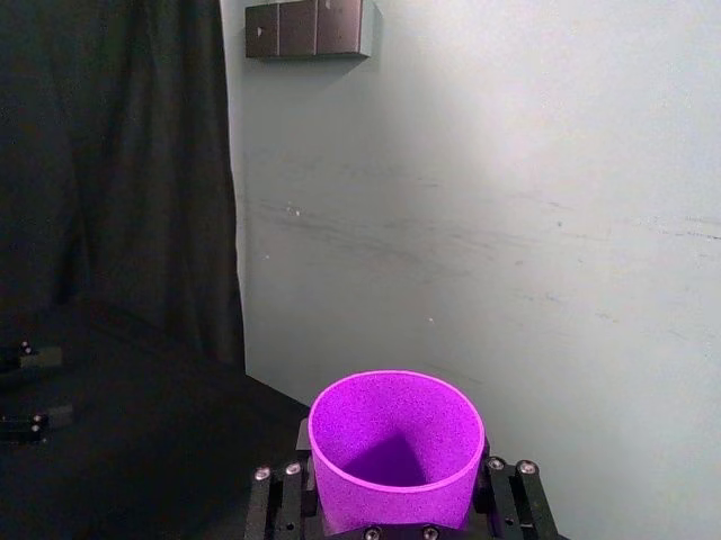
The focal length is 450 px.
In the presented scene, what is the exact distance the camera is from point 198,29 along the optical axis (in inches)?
33.86

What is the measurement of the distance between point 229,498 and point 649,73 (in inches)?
26.93

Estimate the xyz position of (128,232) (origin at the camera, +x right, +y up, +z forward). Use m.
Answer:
(-0.469, 0.078, 0.896)

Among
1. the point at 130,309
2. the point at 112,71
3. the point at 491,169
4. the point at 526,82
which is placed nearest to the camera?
the point at 526,82

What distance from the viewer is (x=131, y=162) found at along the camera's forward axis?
2.834 feet

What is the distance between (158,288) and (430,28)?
0.735 m

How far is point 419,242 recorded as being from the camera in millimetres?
767

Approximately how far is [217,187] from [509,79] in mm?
604

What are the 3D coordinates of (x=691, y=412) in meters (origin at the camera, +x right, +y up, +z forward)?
(0.449, -0.192, 0.595)

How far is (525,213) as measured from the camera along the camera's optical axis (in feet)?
2.156

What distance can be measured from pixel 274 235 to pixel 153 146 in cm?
29.5

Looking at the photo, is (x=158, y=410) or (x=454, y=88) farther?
(x=454, y=88)

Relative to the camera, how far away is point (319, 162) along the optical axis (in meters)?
0.849

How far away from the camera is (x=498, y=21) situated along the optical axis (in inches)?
24.38

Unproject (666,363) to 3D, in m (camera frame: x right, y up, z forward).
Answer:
(0.417, -0.127, 0.598)

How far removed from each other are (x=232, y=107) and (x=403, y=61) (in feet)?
1.325

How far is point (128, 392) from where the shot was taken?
0.589 meters

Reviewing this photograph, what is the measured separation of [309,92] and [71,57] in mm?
414

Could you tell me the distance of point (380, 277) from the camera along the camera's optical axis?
32.65 inches

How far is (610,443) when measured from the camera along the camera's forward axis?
0.666 m

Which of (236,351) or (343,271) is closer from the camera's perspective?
(343,271)

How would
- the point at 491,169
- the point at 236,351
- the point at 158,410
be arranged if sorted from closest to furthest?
the point at 158,410 < the point at 491,169 < the point at 236,351

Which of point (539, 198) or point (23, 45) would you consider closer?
point (539, 198)
